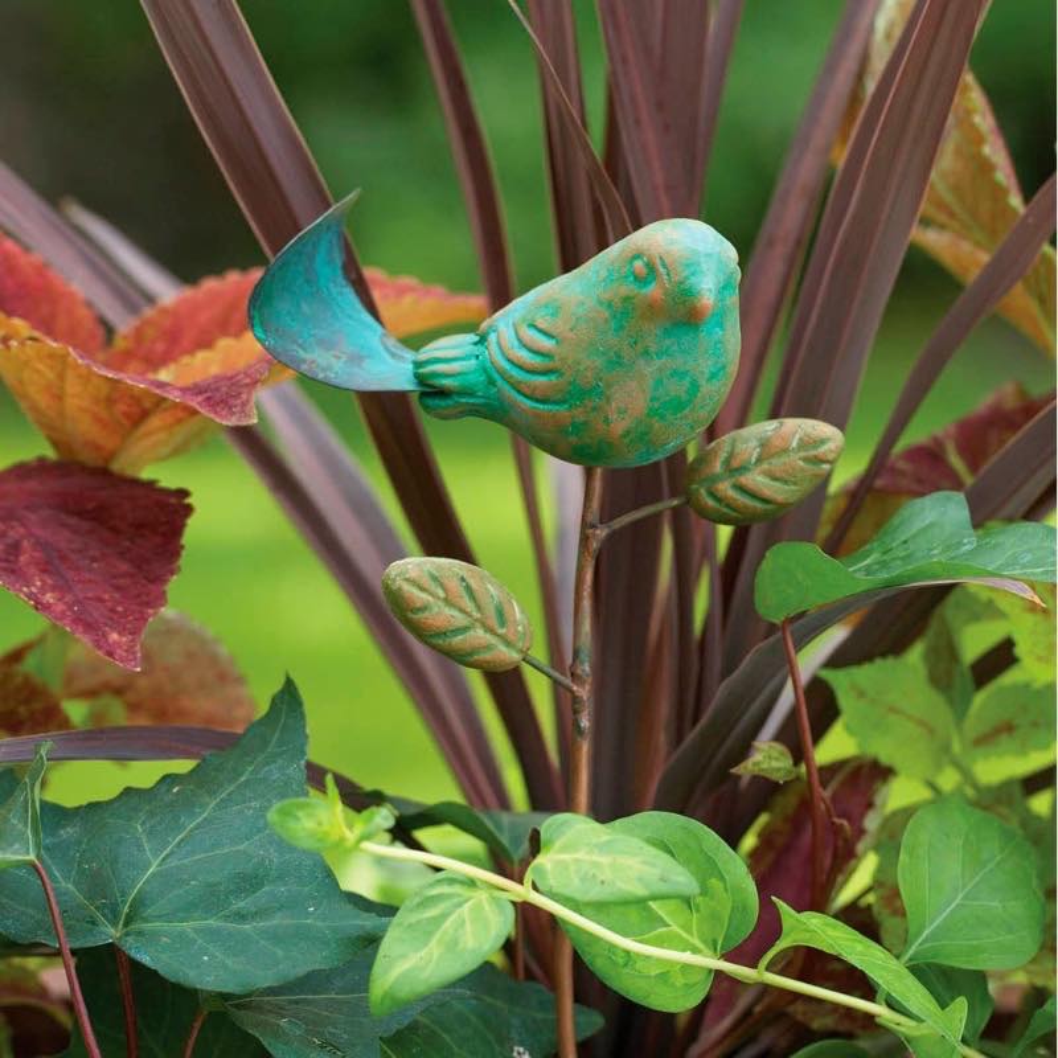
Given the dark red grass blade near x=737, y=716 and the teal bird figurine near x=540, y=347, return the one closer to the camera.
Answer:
teal bird figurine
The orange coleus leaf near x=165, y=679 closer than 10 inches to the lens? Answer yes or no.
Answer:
No
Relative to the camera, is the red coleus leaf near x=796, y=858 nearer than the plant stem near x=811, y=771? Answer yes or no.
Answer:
No
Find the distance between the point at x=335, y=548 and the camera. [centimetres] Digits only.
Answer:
73.1
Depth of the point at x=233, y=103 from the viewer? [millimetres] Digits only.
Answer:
627
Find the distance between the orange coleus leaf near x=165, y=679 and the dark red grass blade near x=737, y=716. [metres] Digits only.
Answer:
0.237
